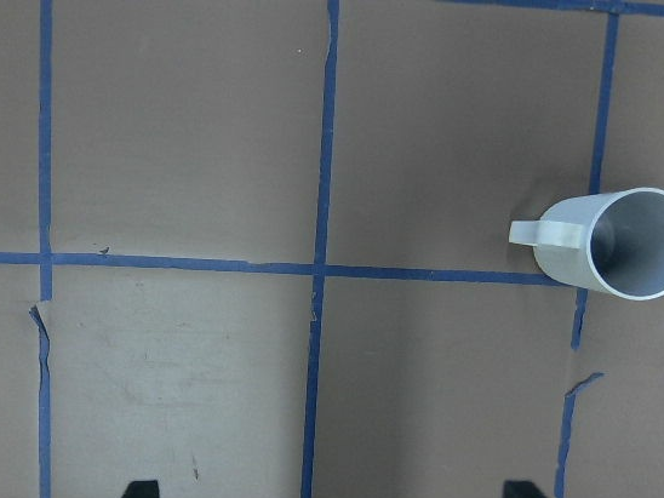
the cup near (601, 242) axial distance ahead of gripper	35 cm
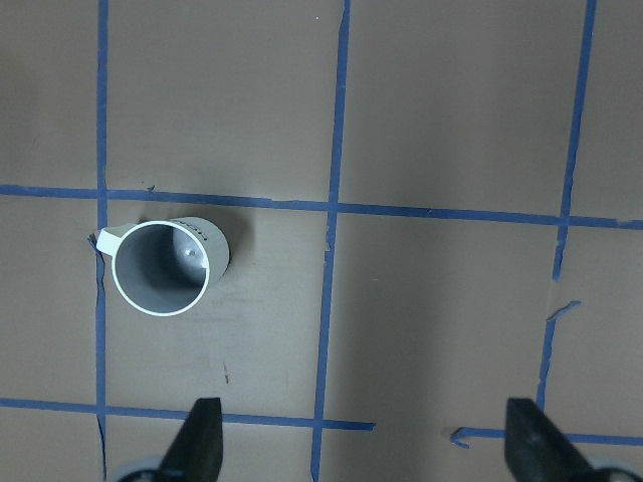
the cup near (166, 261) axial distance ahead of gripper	33 cm
